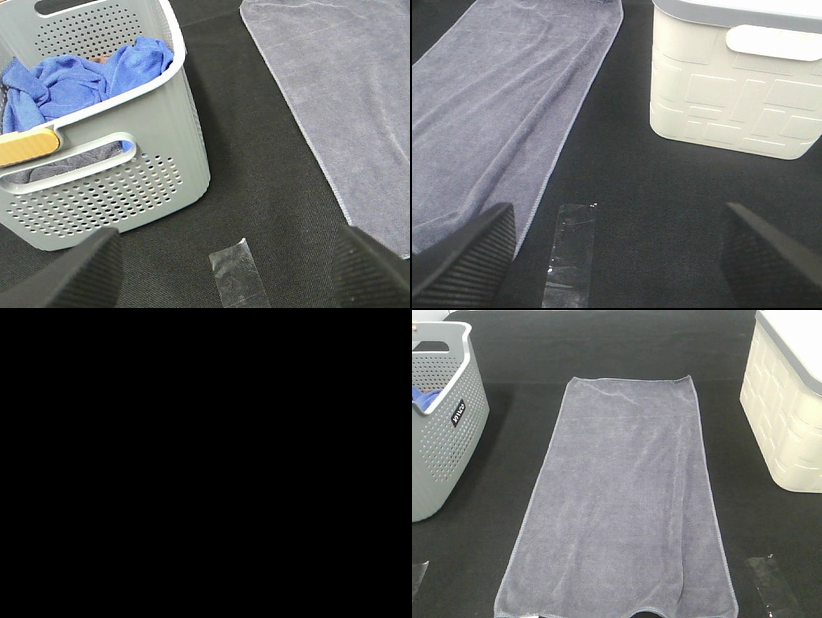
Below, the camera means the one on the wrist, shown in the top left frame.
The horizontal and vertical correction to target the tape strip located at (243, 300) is 2 cm to the right and 19 cm down.
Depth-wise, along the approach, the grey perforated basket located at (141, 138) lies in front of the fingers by 21 cm.
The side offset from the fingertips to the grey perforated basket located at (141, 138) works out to 8 cm to the left.
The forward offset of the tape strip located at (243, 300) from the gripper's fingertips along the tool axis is 18 cm.
